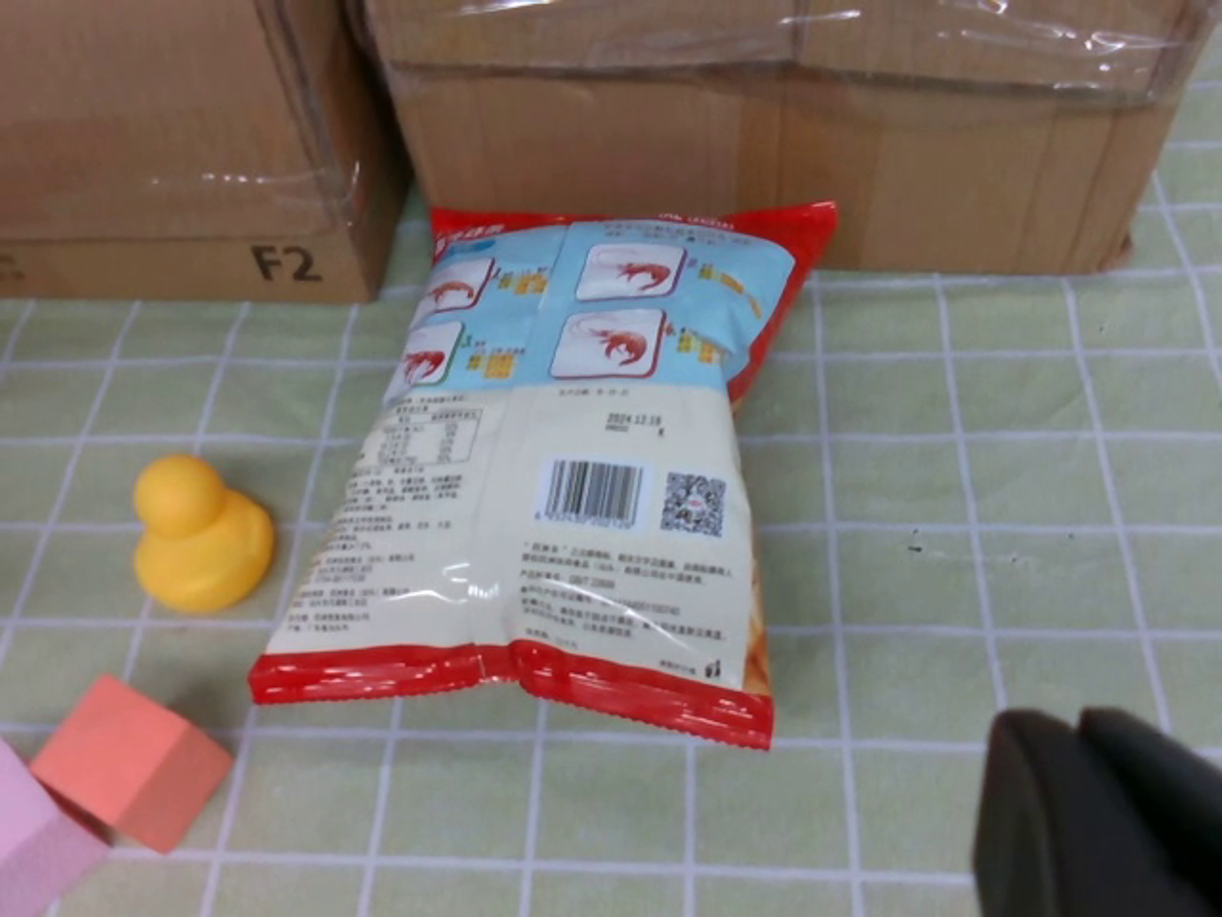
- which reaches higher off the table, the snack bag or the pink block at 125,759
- the snack bag
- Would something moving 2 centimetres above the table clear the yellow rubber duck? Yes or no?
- no
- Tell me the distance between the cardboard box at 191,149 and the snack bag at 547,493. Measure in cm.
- 19.6 centimetres
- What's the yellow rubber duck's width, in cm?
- 5.0 centimetres
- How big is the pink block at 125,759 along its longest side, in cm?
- 4.9 centimetres
